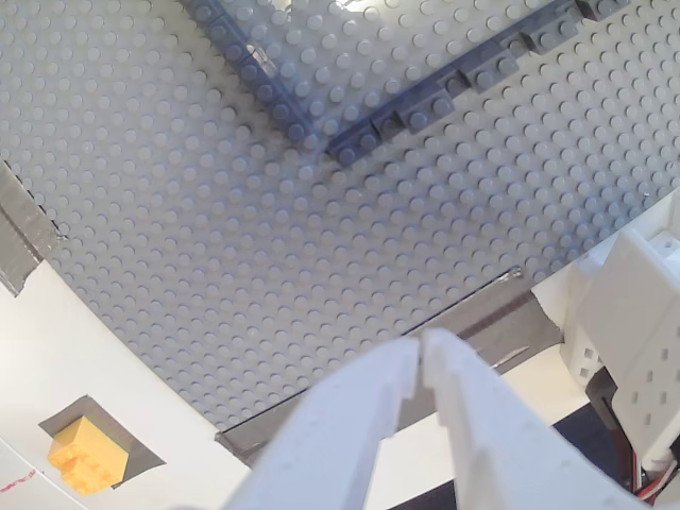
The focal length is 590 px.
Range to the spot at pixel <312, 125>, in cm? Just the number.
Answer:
18.6
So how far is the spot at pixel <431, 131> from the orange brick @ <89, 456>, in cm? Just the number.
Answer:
21.3
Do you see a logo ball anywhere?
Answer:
No.
